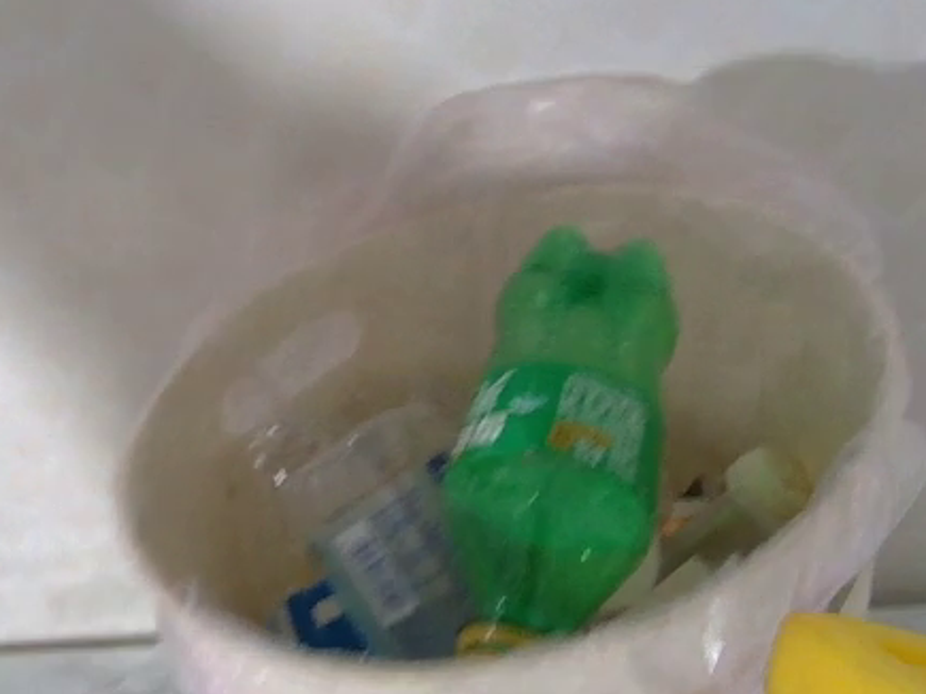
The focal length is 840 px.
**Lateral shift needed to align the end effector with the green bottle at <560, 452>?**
Roughly 2.3 in to the right for the green bottle at <560, 452>.

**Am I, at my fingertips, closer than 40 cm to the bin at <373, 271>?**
yep

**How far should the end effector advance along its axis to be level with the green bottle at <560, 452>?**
Still 5.4 in.

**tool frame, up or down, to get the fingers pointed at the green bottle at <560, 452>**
In the gripper's frame, the vertical direction toward the green bottle at <560, 452> is down.

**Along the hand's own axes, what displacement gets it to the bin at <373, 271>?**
The fingertips will meet the bin at <373, 271> after a gripper-frame move of 0.3 in to the right, 2.8 in down and 12.3 in forward.

